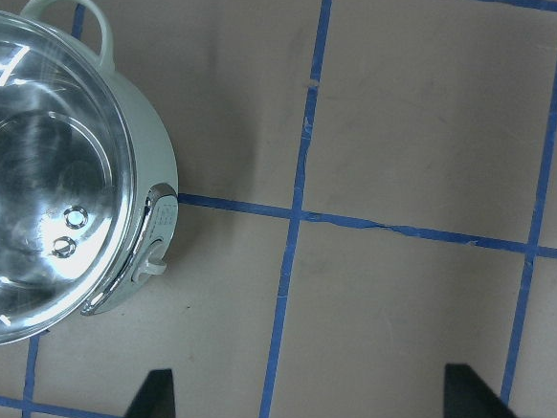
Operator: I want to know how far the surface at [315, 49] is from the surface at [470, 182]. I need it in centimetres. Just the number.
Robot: 20.1
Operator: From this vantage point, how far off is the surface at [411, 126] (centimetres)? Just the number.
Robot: 43.7
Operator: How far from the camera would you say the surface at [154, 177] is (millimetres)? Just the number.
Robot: 349
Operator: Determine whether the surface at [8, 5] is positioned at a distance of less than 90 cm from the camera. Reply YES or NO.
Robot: YES
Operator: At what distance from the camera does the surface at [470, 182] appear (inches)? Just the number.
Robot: 17.2
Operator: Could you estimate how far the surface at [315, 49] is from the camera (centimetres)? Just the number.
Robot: 43.7
